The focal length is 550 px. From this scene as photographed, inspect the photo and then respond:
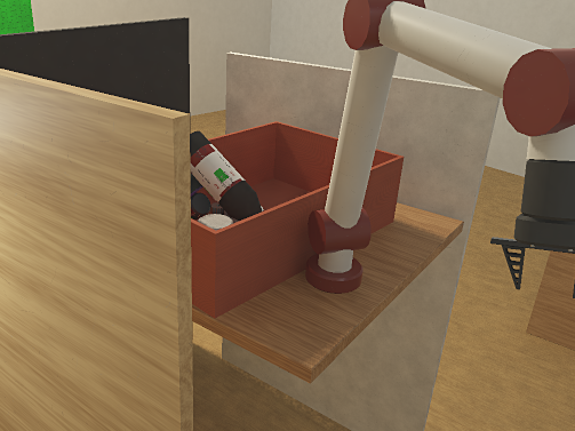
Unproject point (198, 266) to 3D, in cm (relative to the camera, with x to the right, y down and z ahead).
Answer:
(-15.9, 9.1, 96.8)

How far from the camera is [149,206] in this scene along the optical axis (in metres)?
0.497

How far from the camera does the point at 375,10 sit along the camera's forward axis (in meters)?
0.816

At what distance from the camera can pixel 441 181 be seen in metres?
1.447

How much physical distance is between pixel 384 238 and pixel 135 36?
91.0cm

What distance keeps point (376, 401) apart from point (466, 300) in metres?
1.088

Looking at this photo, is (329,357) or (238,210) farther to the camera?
(238,210)

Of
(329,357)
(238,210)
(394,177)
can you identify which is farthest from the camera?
(394,177)

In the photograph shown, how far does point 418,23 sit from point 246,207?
521mm

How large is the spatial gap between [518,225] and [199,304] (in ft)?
1.894

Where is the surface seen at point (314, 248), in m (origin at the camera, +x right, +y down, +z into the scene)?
(0.051, 0.065, 1.084)

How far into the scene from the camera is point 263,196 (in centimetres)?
149.4

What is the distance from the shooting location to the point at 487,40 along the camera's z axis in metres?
0.664

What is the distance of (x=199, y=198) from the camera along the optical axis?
1.188 meters

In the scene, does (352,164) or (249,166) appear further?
(249,166)

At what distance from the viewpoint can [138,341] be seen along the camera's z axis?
58.0 centimetres

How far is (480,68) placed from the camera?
2.170 feet

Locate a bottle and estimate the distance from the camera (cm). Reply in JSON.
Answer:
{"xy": [222, 180], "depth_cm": 114.7}
